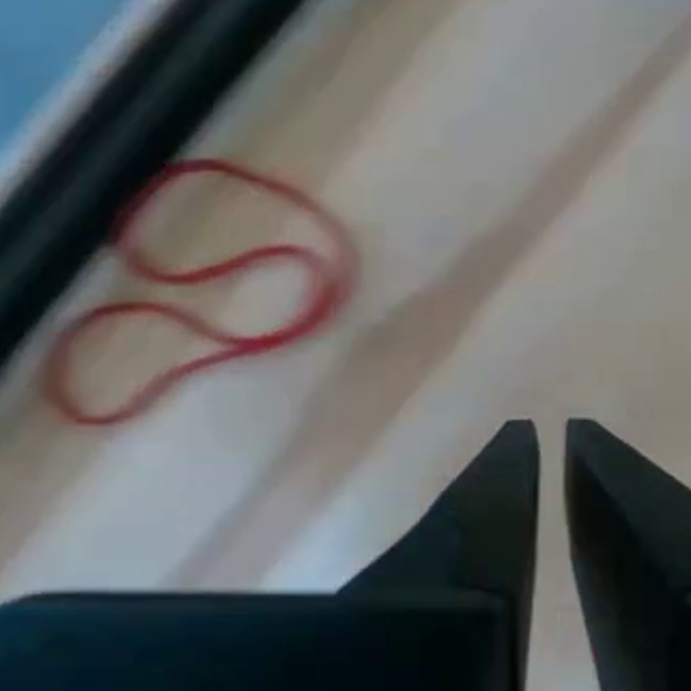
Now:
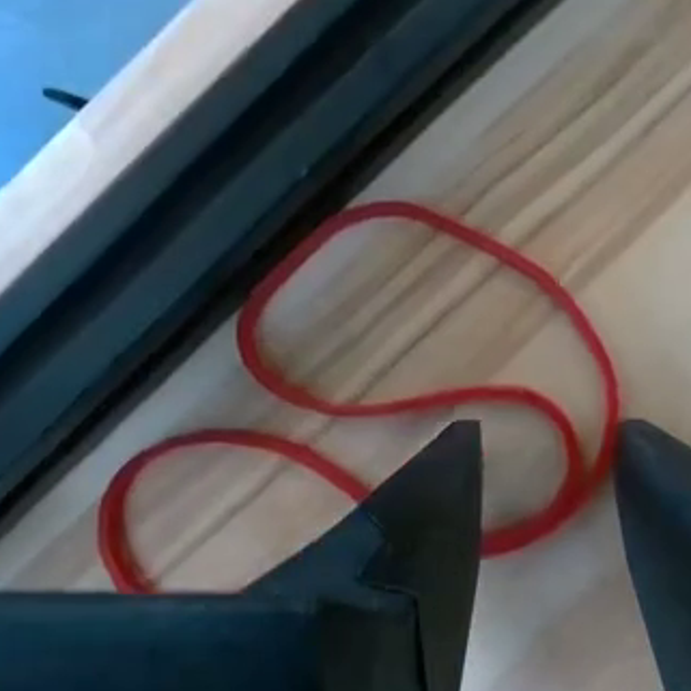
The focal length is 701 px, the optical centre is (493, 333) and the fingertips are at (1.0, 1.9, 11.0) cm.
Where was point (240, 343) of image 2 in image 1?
[122, 250]
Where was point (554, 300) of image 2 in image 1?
[299, 203]
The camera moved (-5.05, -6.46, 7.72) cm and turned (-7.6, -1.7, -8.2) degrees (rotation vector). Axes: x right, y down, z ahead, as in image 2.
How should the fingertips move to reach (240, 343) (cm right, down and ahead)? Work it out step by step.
In image 1: (122, 250)
Lens distortion: small
With the camera's turn undone = (122, 250) rotated by (7.6, 1.7, 8.2) degrees = (160, 104)
Shift in y = 104 - 343 = -239 px
Pixels from centre = 104 - 333 = -229 px
Depth = (focal length * move down - pixels from centre * move ahead) / shift = (701 * (-6.46) - (-229) * 7.72) / (-239) = (-4528.46 - (-1767.88)) / (-239) = -2760.58 / (-239) = 11.6 cm
Right of the camera = (x - centre x) * depth / focal length = (240 - 493) * 11.6 / 701 = -4.2 cm
Down from the camera = (y - centre y) * depth / focal length = (343 - 333) * 11.6 / 701 = 0.2 cm
Offset = (right, down, depth) - fingertips = (-4.2, 0.2, 11.6) - (1.0, 1.9, 11.0) = (-5.2, -1.7, 0.6) cm
Between the fingers? no
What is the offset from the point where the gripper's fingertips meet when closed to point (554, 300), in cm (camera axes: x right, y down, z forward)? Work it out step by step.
In image 1: (299, 203)
Lens distortion: small
With the camera's turn undone = (299, 203) rotated by (7.6, 1.7, 8.2) degrees = (342, 79)
Shift in y = 79 - 300 = -221 px
Pixels from centre = 79 - 333 = -254 px
Depth = (focal length * move down - pixels from centre * move ahead) / shift = (701 * (-6.46) - (-254) * 7.72) / (-221) = (-4528.46 - (-1960.88)) / (-221) = -2567.58 / (-221) = 11.6 cm
Right of the camera = (x - centre x) * depth / focal length = (554 - 493) * 11.6 / 701 = 1.0 cm
Down from the camera = (y - centre y) * depth / focal length = (300 - 333) * 11.6 / 701 = -0.5 cm
Offset = (right, down, depth) - fingertips = (1.0, -0.5, 11.6) - (1.0, 1.9, 11.0) = (0.0, -2.4, 0.6) cm
Between the fingers? no
